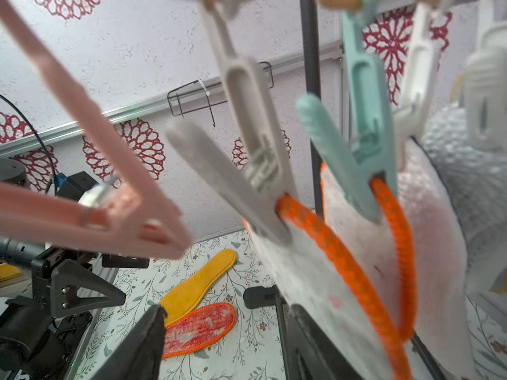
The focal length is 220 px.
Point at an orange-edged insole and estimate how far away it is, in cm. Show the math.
Pixel: (205, 325)
Edges: (189, 313), (204, 347)
Size in pixels = sqrt((204 - 189)**2 + (347 - 313)**2) = 37 px
Physical size ~ 6.9 cm
Distance = focal length * physical size / size in pixels = 220 * 6.9 / 37 = 41.0 cm
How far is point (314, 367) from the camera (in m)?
0.064
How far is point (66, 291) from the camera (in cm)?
24.6
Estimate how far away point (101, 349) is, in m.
0.451
